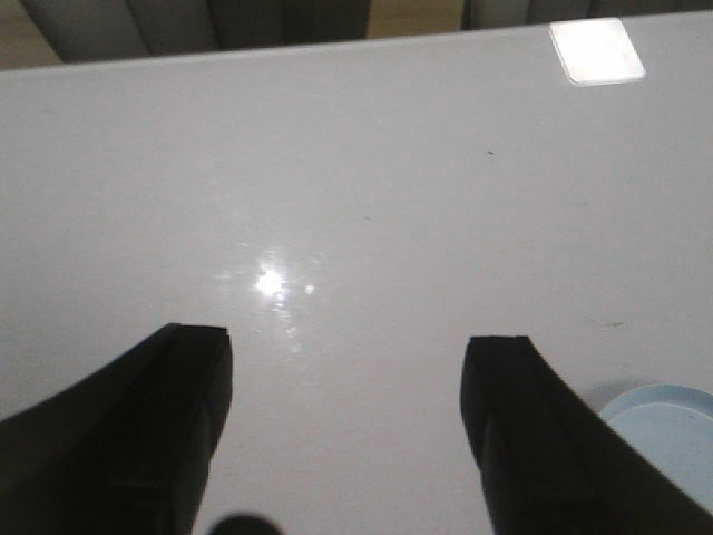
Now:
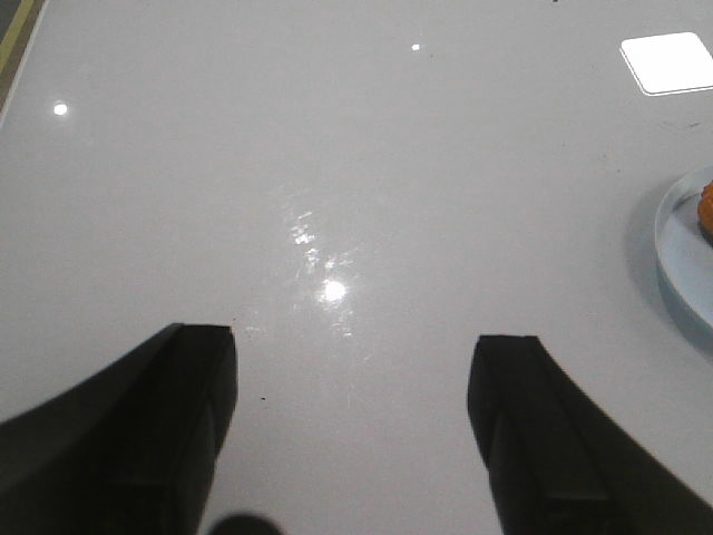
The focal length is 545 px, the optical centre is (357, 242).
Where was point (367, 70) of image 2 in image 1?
[290, 232]
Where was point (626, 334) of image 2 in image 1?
out of view
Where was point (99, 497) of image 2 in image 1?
on the gripper
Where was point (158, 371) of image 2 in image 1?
on the gripper
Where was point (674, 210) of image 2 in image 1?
hidden
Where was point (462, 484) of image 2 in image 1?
out of view
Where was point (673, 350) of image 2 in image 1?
out of view
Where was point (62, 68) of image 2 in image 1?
out of view
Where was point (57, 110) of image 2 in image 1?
out of view
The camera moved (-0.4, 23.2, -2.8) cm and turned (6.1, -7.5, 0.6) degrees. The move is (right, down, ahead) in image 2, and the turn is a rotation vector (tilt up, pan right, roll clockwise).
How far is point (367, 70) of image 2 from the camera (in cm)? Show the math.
In image 1: (290, 232)
Lens distortion: small
Corrected for the turn = (290, 232) rotated by (-6.1, 7.5, -0.6) degrees = (362, 290)
Parallax in y = 290 - 70 = 220 px
Pixels from centre = 290 - 242 = 48 px
Depth = (focal length · move down - pixels from centre · move ahead) / parallax = (545 · 23.2 - 48 · (-2.8)) / 220 = (12644 - (-134.4)) / 220 = 12778.4 / 220 = 58.1 cm
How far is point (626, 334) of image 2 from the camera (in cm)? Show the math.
In image 1: out of view, so can't triangulate
Estimated depth ≈ 39.6 cm
